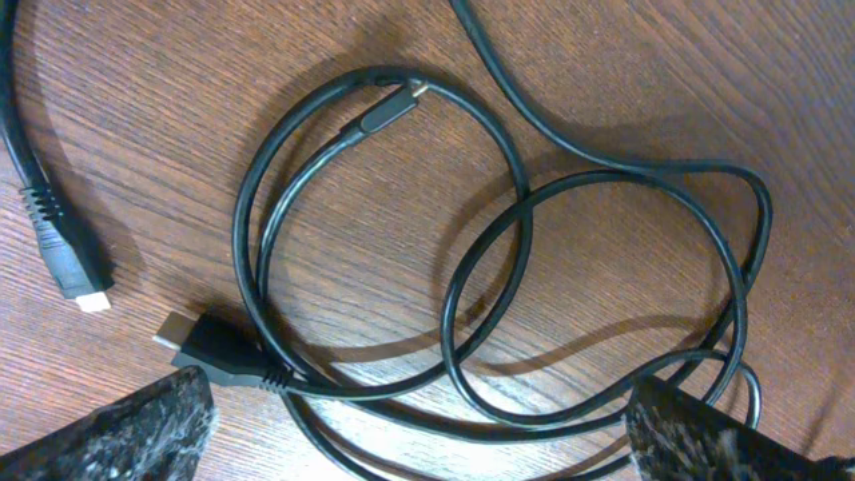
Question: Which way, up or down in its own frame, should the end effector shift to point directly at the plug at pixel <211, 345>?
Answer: down

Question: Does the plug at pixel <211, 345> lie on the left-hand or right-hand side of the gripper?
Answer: left

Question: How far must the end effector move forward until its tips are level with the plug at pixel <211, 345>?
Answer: 5.5 cm

